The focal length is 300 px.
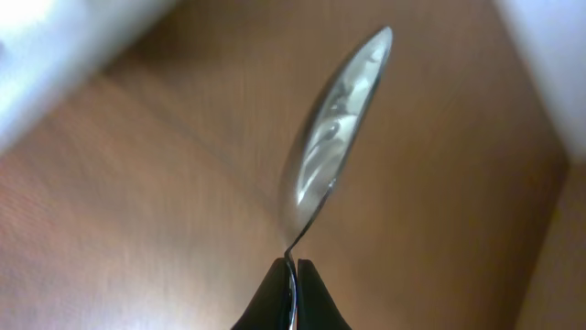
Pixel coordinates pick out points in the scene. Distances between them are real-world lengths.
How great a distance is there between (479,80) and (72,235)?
0.457m

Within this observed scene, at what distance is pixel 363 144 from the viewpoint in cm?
28.2

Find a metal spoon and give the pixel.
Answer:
(334, 137)

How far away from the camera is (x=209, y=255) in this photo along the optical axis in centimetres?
21.1

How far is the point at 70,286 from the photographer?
0.560ft

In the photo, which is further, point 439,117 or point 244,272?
point 439,117

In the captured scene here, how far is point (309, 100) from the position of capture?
251mm

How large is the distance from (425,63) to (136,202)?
31.7 centimetres

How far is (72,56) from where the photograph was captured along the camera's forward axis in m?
0.169

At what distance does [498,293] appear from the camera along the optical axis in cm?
41.8

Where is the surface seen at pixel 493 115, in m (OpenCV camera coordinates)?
(0.278, -0.066, 0.404)

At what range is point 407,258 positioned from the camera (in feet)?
1.043

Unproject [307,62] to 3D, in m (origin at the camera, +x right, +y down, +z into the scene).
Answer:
(0.014, -0.085, 0.250)

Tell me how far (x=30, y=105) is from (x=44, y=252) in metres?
0.081

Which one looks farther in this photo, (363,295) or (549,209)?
(549,209)

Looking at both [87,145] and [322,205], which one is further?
[322,205]

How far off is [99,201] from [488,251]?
0.457 meters

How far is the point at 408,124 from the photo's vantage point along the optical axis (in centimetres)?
31.6
